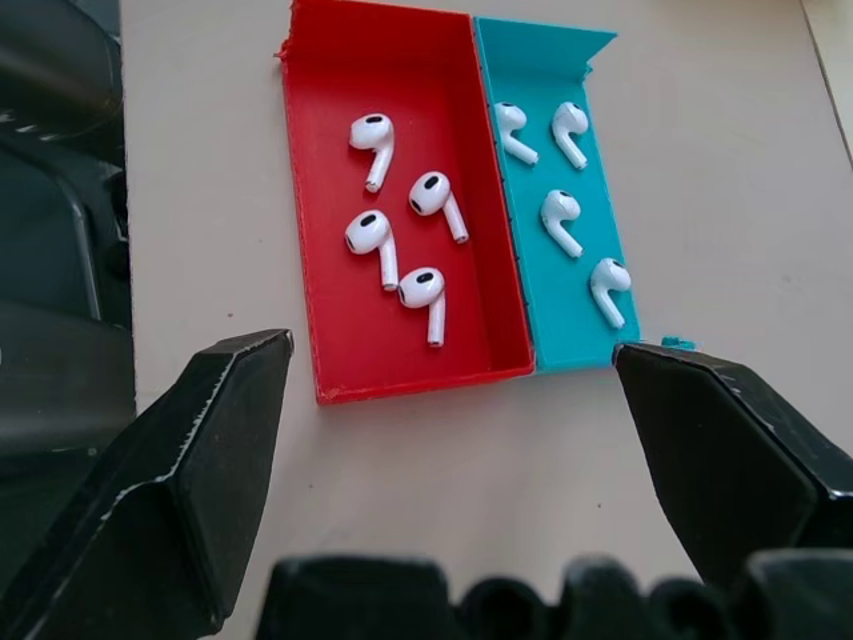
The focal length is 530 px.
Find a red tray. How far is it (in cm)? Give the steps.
Position in the image: (356, 59)
Endpoints: (296, 204), (500, 179)
Size in the image = √((500 − 296)² + (204 − 179)²) = 206 px
Actual size ≈ 7.9 cm
Distance from the camera = focal length × actual size ÷ size in the image = 530 × 7.9 ÷ 206 = 20.3 cm
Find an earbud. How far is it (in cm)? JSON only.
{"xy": [368, 232], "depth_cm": 19.8}
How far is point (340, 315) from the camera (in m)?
0.199
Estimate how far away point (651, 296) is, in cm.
24.3
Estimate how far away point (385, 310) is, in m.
0.205
